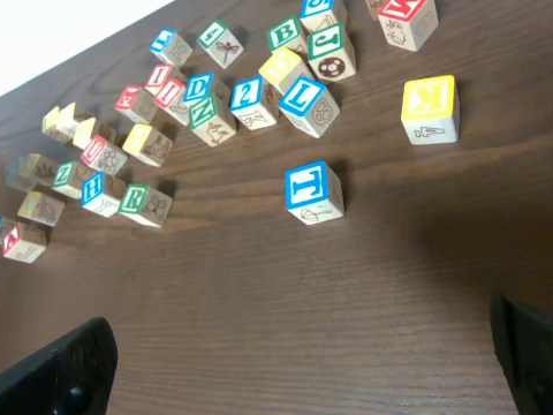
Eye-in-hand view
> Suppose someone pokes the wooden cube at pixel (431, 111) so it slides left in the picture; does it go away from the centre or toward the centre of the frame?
Toward the centre.
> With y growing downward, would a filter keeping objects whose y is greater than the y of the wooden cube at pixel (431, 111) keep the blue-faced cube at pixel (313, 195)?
Yes.
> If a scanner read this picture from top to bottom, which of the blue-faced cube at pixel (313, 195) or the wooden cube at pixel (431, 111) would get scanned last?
The blue-faced cube.
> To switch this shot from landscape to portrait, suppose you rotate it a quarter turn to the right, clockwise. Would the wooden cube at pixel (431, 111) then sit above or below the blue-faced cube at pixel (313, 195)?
Below.
